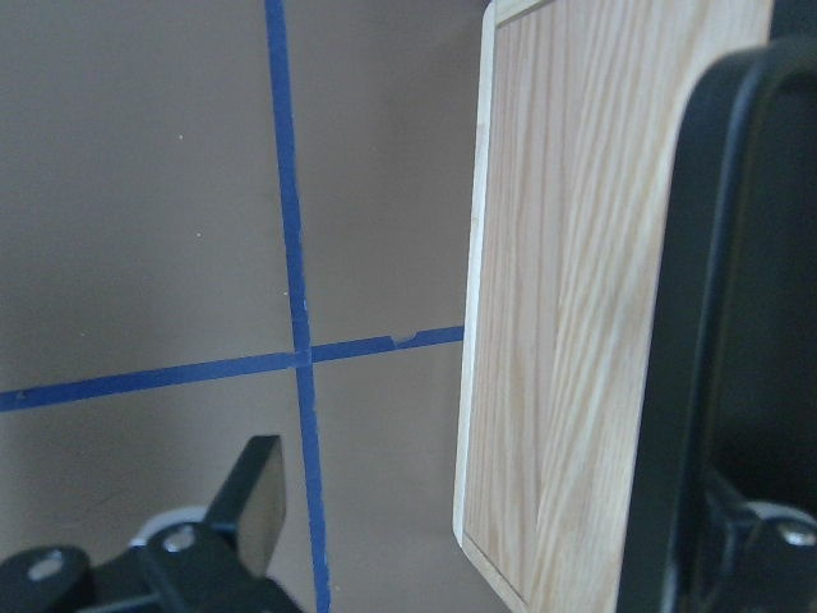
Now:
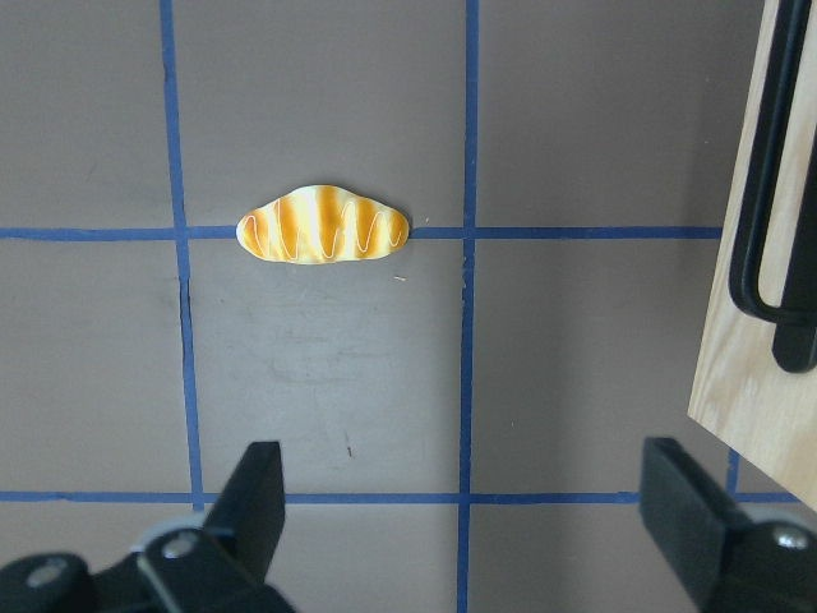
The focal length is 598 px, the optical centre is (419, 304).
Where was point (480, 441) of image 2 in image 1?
out of view
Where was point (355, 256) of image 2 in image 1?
out of view
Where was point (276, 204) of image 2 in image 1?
out of view
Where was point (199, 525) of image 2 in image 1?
on the gripper
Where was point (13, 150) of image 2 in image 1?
out of view
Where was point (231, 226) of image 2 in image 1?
out of view
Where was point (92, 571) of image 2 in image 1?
on the gripper
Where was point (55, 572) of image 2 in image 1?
on the gripper
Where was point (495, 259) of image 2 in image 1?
out of view
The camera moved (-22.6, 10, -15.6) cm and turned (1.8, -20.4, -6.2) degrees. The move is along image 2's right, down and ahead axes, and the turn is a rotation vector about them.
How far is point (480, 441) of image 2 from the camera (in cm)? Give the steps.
Match in image 1: out of view, so can't triangulate
Estimated depth ≈ 52.9 cm
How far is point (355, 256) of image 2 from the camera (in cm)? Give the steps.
Match in image 1: out of view, so can't triangulate
Estimated depth ≈ 47.1 cm
